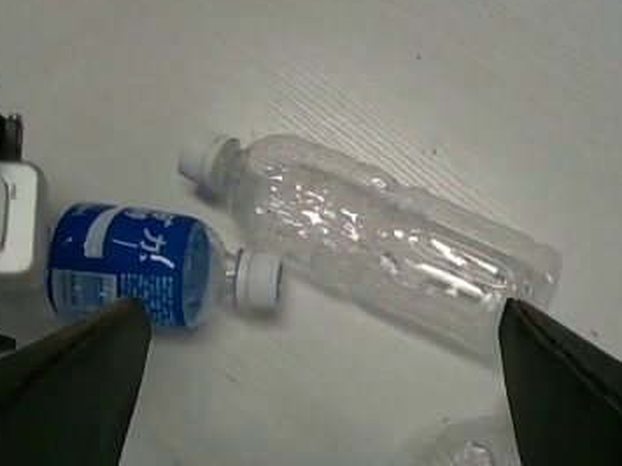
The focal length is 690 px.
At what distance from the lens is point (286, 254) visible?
40.2 cm

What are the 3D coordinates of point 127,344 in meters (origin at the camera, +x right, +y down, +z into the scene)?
(-0.037, 0.022, 0.139)

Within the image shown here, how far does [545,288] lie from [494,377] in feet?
0.195

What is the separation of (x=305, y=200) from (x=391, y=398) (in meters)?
0.124

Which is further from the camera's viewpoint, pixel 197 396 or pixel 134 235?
pixel 197 396

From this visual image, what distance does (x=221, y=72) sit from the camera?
424 mm

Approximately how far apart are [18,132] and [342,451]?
24.1 centimetres

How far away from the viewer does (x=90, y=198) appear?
0.417 metres

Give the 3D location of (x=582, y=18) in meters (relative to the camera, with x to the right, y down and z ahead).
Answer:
(0.167, -0.132, 0.412)

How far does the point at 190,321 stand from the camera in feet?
1.158

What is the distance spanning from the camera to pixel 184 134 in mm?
419

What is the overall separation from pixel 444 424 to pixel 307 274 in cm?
11.5

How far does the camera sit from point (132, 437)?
393mm

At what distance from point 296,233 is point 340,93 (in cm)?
8.9

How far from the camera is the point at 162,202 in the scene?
0.413 metres

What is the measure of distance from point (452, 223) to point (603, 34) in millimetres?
151

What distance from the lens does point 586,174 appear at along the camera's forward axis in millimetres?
397

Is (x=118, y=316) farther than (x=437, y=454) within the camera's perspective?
No

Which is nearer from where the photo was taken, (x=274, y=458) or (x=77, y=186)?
(x=274, y=458)

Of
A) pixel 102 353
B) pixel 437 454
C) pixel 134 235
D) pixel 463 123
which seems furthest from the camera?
pixel 463 123

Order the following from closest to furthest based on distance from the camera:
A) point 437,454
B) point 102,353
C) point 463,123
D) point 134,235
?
1. point 102,353
2. point 134,235
3. point 437,454
4. point 463,123

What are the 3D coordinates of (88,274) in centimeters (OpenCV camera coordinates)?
(-11.0, 2.0, 34.7)

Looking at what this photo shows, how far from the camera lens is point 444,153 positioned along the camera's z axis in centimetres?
40.5
